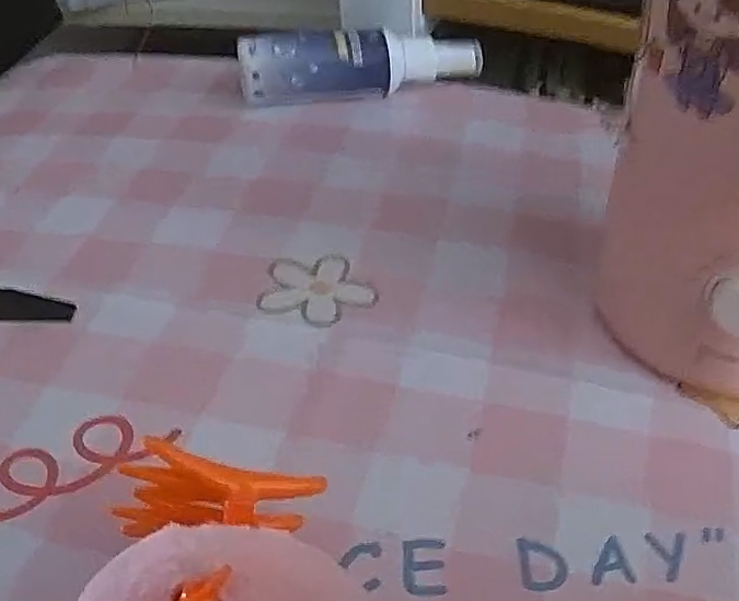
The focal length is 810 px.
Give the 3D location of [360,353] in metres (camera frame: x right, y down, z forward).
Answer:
(-0.003, 0.016, 0.254)

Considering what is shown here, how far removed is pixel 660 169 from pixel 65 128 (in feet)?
0.916

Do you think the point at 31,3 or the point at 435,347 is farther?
the point at 31,3

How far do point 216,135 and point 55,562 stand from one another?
0.226m

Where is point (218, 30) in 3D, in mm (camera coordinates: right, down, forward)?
(-87, -171, 486)

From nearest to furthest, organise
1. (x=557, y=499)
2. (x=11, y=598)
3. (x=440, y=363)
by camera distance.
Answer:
(x=11, y=598) → (x=557, y=499) → (x=440, y=363)

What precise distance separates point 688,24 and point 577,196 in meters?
0.138

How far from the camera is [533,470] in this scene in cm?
22.0

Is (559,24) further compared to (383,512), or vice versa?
(559,24)

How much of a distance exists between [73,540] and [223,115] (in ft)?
0.783

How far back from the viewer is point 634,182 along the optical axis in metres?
0.237

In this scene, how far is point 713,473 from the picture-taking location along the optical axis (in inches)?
8.71

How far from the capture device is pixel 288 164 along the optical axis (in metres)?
0.342

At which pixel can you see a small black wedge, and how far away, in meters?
(30, 308), 0.265 meters

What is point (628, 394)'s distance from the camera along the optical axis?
244 mm

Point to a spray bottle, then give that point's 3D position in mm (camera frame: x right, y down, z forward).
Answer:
(342,64), at (-10, -112, 377)

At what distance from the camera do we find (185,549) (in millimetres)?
137

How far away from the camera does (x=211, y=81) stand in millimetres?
411

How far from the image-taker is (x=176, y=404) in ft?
0.772
